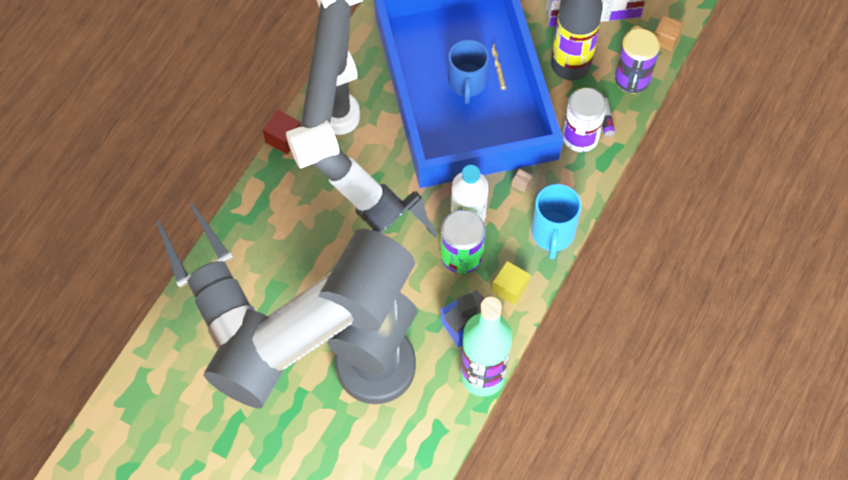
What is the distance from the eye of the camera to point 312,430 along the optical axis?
229.0cm

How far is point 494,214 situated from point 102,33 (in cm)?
160.4

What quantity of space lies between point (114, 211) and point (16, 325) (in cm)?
36.5

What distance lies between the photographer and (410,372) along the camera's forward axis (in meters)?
2.297

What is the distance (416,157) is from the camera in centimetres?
242.5

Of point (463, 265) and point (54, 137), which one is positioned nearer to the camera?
point (463, 265)

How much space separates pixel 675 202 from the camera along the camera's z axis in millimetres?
3428

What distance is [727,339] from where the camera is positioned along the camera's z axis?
3.274 metres

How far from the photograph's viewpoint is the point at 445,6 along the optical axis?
8.667 feet

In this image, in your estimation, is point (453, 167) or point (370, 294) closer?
point (370, 294)

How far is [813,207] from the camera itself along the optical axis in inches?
134.78

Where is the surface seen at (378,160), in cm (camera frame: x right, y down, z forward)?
(-8.3, -14.4, 250.7)

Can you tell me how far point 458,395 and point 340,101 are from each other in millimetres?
563

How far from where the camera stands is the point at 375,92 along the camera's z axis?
256.9 centimetres

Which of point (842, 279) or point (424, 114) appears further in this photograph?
point (842, 279)

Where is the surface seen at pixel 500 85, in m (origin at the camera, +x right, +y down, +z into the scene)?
(0.142, -0.286, 2.563)

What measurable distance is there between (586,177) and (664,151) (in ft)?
3.446
